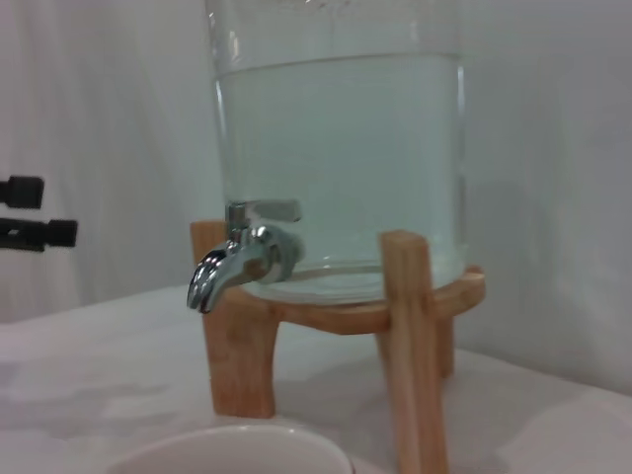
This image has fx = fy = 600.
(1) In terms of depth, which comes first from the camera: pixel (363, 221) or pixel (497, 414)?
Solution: pixel (363, 221)
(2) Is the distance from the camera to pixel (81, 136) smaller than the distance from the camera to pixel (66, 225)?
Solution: No.
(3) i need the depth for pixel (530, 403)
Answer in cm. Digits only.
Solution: 45
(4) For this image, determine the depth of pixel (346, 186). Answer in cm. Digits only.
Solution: 33
